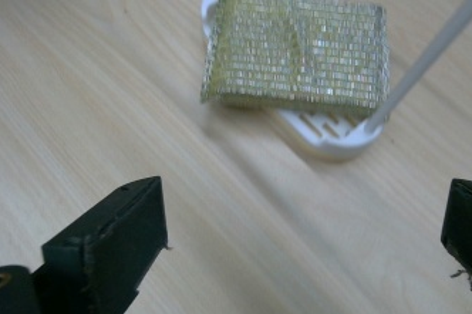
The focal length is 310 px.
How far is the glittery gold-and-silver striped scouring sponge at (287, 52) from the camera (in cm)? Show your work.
Real size ≈ 12.3 cm
Endpoints: (209, 46), (386, 61)
Size in pixels = √((386 - 209)² + (61 - 46)²) = 178 px
Distance = focal length · real size / size in pixels = 310 · 12.3 / 178 = 21.4 cm
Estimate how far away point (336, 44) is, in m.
0.21
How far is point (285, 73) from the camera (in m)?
0.21
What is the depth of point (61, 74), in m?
0.22
